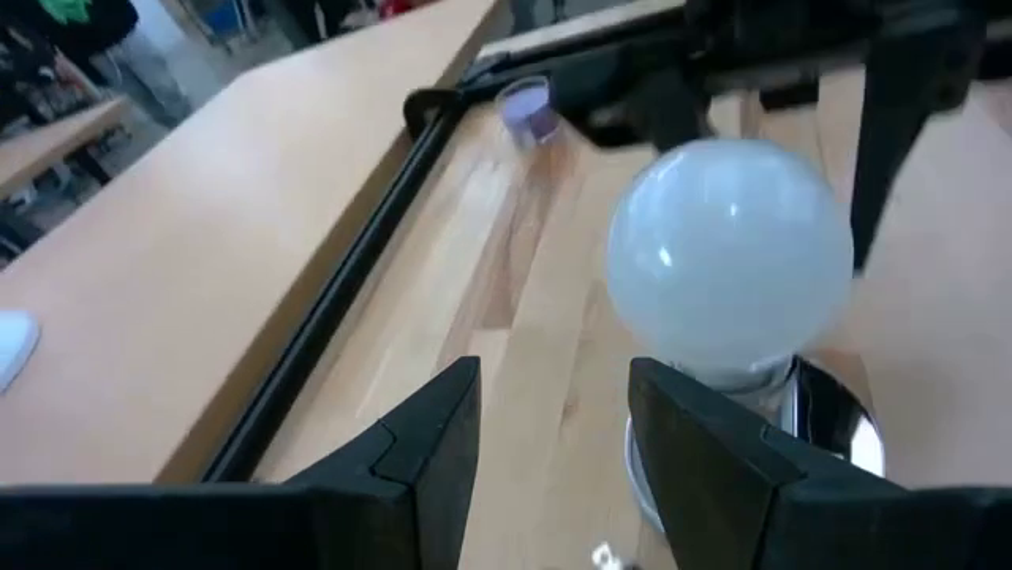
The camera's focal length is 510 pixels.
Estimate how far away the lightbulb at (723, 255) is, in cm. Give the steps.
Actual size ≈ 6.2 cm
Endpoints: (607, 255), (851, 255)
Apparent size = 851 − 607 = 244 px
Distance from the camera = focal length × actual size / apparent size = 510 × 6.2 / 244 = 13.0 cm
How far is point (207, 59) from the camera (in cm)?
408.9
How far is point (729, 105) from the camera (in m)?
0.40
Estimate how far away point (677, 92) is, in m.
0.21
